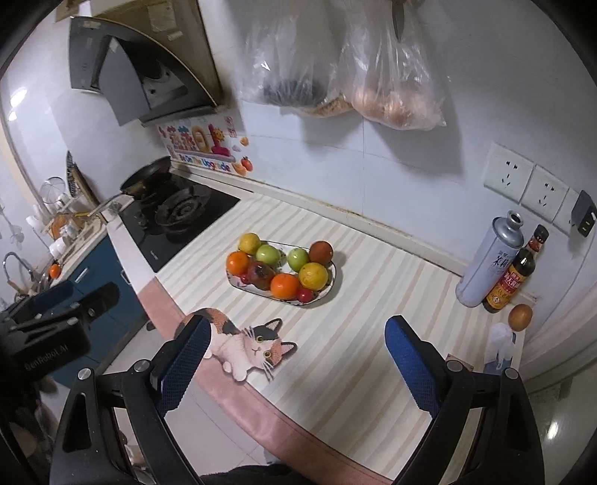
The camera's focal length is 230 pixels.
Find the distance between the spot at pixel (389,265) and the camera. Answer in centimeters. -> 53.7 cm
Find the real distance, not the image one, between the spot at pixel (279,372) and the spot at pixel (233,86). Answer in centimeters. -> 74.5 cm
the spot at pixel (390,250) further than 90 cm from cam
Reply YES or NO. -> NO
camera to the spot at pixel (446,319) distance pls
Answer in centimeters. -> 41.6 cm
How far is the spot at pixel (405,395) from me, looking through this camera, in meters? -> 0.337 m
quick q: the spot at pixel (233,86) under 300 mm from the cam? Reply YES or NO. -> NO
